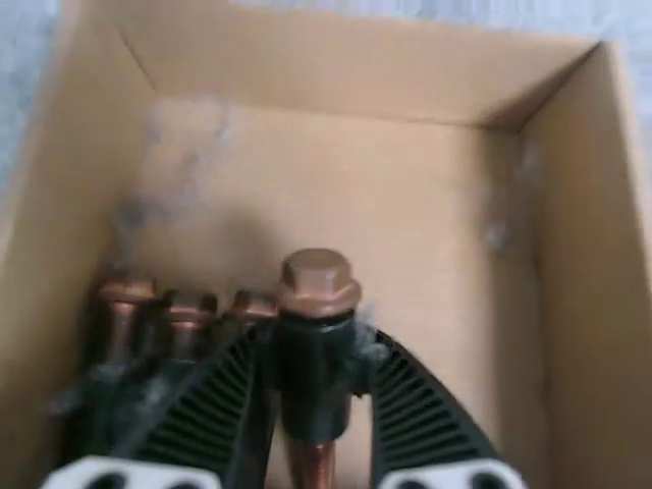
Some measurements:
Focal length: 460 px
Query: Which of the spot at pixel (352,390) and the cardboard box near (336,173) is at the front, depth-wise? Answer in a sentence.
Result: Comparing the spot at pixel (352,390) and the cardboard box near (336,173), the smaller distance from the camera belongs to the spot at pixel (352,390).
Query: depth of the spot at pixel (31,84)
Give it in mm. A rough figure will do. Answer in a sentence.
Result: The image puts the spot at pixel (31,84) at a depth of 182 mm.
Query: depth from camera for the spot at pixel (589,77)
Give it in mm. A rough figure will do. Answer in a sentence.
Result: The spot at pixel (589,77) appears at a camera distance of 149 mm.
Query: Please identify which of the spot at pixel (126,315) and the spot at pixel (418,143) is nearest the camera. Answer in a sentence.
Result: Measured from the camera, the closer of the spot at pixel (126,315) and the spot at pixel (418,143) is the spot at pixel (126,315).
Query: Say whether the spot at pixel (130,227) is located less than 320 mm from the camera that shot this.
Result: Yes
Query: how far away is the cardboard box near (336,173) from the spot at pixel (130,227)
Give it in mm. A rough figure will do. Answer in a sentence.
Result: As the crow flies, the spot at pixel (130,227) to the cardboard box near (336,173) is 77 mm.
